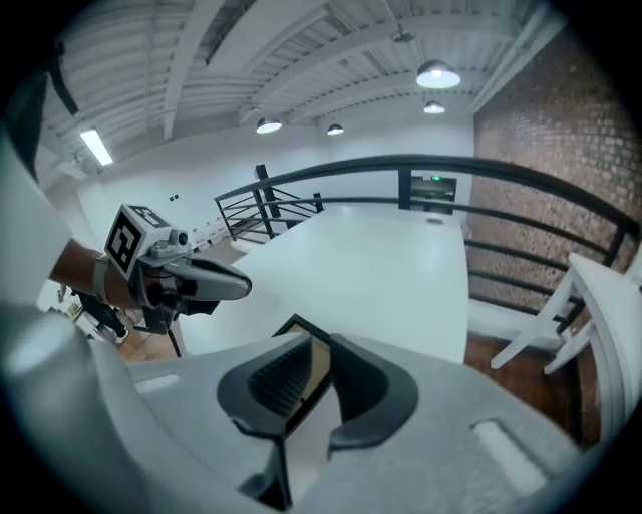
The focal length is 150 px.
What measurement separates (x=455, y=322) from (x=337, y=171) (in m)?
0.90

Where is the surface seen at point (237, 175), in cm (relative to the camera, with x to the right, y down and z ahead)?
(-216.8, -210.0, 325.6)

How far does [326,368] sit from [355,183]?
5.58 meters

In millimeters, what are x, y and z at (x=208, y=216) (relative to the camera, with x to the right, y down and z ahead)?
(-2675, -975, 2974)

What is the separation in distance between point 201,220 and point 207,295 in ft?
12.90

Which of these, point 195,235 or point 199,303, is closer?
point 199,303

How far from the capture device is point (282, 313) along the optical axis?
0.866 ft

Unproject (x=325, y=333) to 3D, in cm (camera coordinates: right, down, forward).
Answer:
(0.4, 11.1, 20.9)

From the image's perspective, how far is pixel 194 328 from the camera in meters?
0.25

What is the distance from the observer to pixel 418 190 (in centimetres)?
460.1

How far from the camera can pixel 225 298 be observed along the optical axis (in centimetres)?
14.2

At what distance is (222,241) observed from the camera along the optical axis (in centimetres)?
318.8

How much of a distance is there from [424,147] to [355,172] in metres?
5.01

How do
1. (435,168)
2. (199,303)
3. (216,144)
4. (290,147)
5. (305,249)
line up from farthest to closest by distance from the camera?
(290,147)
(216,144)
(435,168)
(305,249)
(199,303)

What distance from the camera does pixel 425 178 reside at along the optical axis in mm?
4426

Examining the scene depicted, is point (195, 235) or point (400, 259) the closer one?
point (400, 259)

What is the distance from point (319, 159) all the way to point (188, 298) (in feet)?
20.51

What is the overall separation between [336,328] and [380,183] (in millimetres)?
5359

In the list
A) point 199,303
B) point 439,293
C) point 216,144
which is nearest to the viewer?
point 199,303

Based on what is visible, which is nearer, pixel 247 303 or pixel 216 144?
pixel 247 303

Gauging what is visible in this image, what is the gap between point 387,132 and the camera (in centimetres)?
380.7

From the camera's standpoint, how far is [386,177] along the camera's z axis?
434.0cm

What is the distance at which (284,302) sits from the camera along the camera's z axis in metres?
0.29
